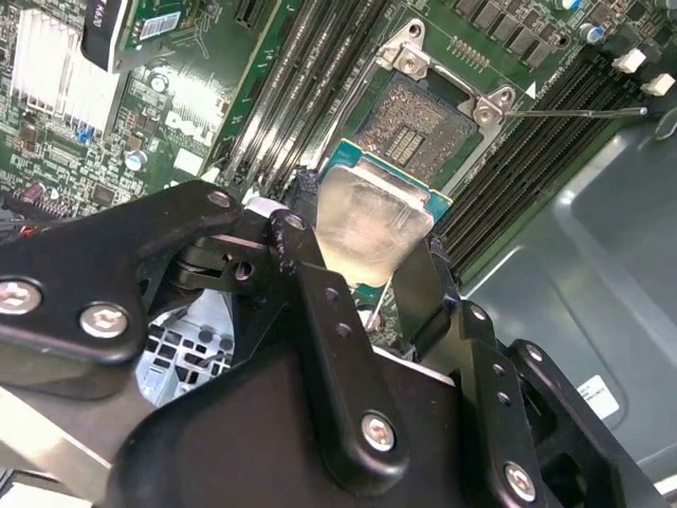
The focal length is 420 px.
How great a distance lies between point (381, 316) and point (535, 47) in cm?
18.0

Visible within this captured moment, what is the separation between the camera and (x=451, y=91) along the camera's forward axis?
0.664 ft

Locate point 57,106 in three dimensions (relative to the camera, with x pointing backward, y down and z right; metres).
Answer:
(-0.203, -0.071, -0.136)

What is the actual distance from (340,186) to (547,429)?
0.293 ft

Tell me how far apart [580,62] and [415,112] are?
7.8 centimetres

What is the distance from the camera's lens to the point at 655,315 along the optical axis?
162 millimetres

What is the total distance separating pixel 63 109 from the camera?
0.671ft

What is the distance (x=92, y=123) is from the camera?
0.210 metres

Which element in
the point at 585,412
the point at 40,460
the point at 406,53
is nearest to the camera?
the point at 40,460

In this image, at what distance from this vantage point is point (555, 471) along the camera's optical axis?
91 millimetres

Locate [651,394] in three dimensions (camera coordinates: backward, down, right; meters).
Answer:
(-0.150, 0.052, 0.114)

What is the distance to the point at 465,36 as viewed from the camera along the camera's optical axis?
0.625 ft

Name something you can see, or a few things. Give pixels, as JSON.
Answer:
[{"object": "thin lever", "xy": [585, 113]}]

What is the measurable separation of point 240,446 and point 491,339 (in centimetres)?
7.7

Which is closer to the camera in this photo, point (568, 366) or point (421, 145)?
point (568, 366)

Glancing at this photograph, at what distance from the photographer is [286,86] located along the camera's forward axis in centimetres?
20.2

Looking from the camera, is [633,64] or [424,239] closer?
[424,239]

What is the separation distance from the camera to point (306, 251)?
0.340 ft
